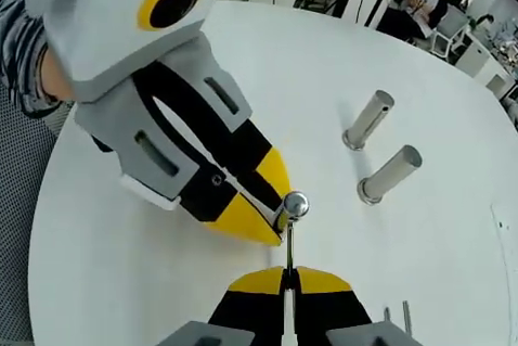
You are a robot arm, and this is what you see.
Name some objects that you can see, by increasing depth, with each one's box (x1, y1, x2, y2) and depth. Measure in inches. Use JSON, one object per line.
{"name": "silver metal cylinder", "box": [358, 145, 423, 205], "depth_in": 7.2}
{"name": "silver metal cylinder", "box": [342, 90, 394, 151], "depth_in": 8.4}

